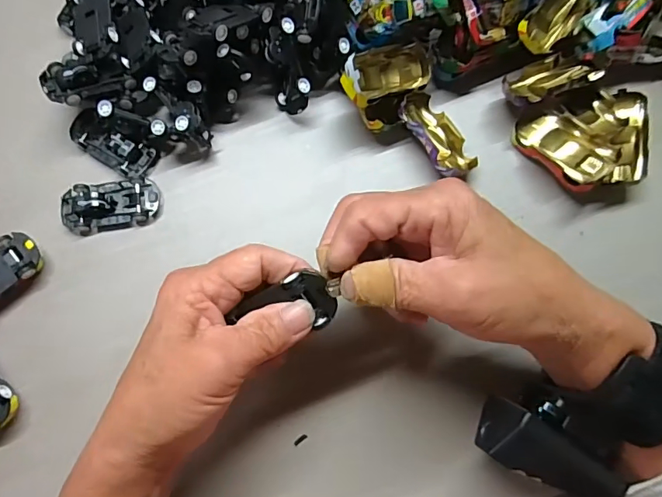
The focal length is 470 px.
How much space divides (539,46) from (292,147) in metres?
0.178

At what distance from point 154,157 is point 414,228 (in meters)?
0.199

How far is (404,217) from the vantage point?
0.693ft

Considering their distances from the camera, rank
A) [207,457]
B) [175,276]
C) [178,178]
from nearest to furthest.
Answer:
[175,276] < [207,457] < [178,178]

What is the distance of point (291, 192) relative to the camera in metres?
0.323

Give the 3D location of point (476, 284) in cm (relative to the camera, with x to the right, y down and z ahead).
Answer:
(5.9, 1.5, 19.7)

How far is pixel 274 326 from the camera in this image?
0.726 feet

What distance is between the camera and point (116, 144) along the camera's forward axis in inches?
11.99

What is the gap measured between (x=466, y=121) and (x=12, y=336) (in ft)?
1.102

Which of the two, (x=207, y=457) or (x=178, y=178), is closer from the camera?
(x=207, y=457)

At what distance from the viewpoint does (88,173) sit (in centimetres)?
31.3

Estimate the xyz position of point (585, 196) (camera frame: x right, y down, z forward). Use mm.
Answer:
(165, -34, 320)

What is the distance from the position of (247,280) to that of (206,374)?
0.170 feet

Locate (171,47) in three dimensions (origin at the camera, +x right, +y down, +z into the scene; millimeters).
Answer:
(-102, -128, 291)

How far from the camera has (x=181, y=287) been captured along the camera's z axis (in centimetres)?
21.4

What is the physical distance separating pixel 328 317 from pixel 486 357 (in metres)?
0.111

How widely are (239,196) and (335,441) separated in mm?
168

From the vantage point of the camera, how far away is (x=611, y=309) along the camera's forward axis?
0.706 feet

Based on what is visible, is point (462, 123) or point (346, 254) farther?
point (462, 123)

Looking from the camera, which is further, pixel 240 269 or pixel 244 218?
pixel 244 218

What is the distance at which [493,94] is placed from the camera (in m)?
0.341

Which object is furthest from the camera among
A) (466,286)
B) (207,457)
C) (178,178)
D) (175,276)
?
(178,178)

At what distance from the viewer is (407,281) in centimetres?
21.2
